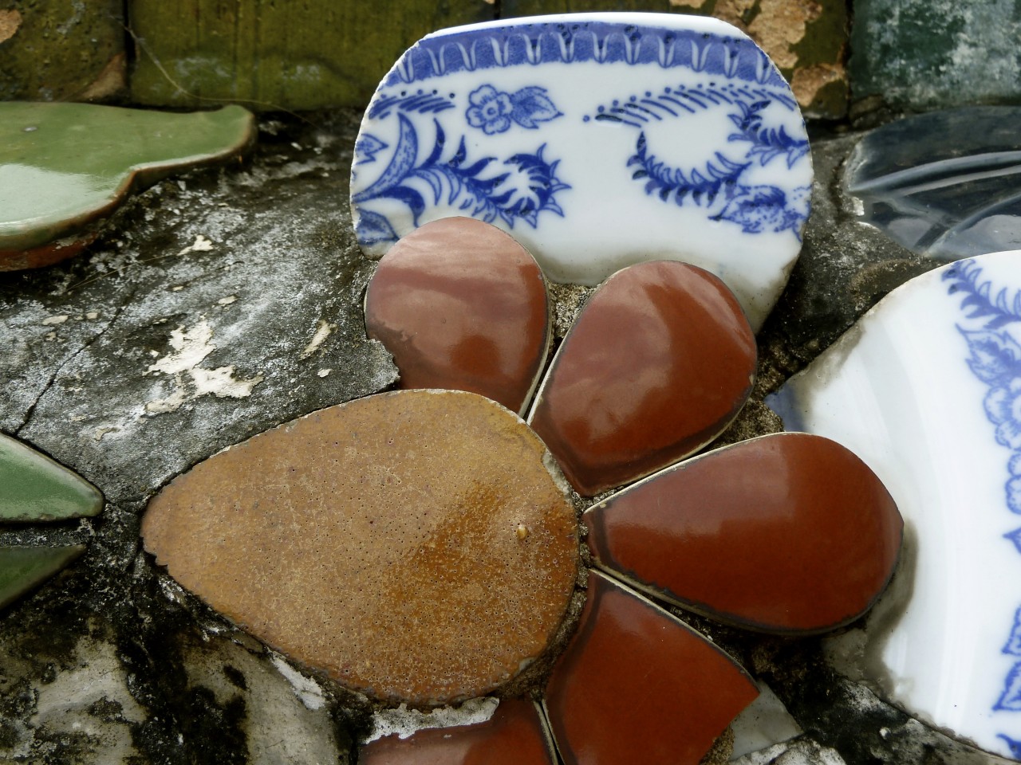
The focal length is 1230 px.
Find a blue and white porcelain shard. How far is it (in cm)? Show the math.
Location: (593, 148)
Edge pixels: (364, 123), (809, 168)
Size in pixels = √((809 - 364)² + (168 - 123)²) = 447 px
Real size ≈ 8.2 cm
Depth = focal length · real size / size in pixels = 1230 · 8.2 / 447 = 22.6 cm
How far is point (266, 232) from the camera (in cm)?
24.8
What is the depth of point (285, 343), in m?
0.21
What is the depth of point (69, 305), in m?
0.23
